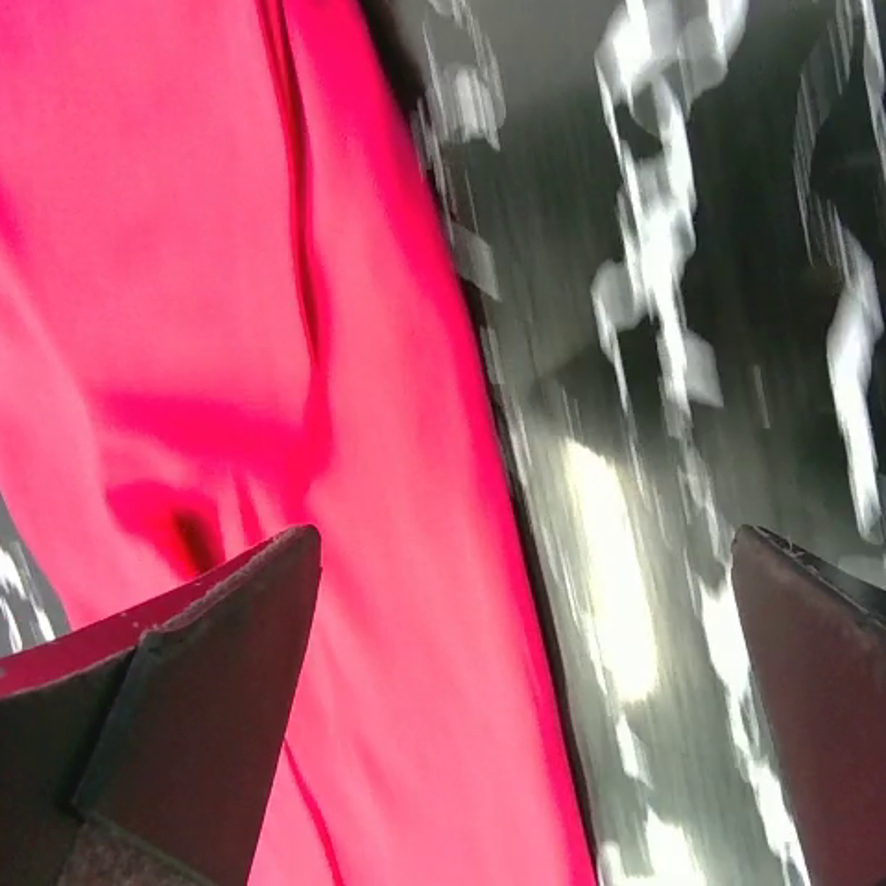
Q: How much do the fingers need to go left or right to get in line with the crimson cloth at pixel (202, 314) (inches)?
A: Close to 3.7 in to the left.
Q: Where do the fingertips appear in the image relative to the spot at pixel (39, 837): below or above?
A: In the image, the fingertips are above the spot at pixel (39, 837).
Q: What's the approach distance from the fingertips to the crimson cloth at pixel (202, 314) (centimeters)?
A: Something like 8.6 cm.
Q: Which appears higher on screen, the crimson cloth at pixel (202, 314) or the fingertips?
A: In the image, the crimson cloth at pixel (202, 314) appears higher than the fingertips.
